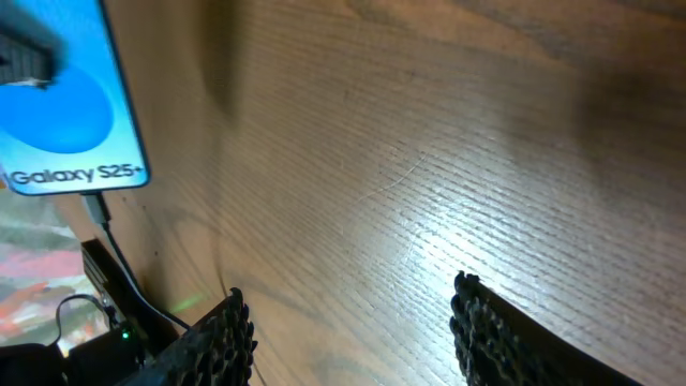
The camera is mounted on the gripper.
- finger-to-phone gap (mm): 185
